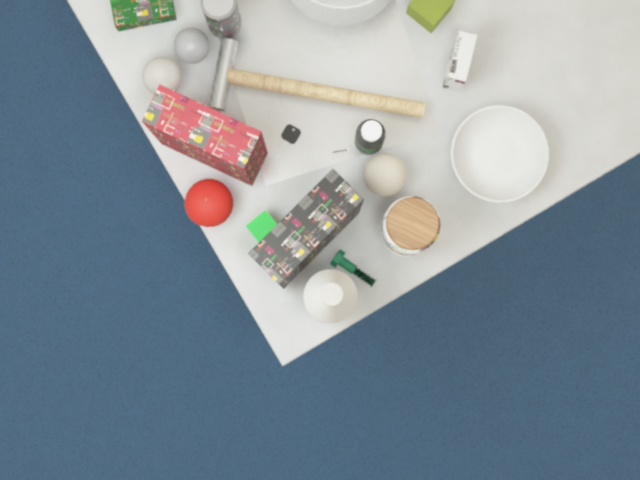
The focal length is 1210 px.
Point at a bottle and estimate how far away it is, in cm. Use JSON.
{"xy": [369, 137], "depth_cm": 180.4}
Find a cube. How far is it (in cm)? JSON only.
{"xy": [261, 225], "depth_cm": 185.7}
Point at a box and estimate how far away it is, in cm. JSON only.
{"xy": [459, 61], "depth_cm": 182.5}
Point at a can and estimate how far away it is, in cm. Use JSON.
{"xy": [222, 17], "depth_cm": 178.5}
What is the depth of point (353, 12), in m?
1.84
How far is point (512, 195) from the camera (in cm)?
187.0
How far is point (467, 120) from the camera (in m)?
1.87
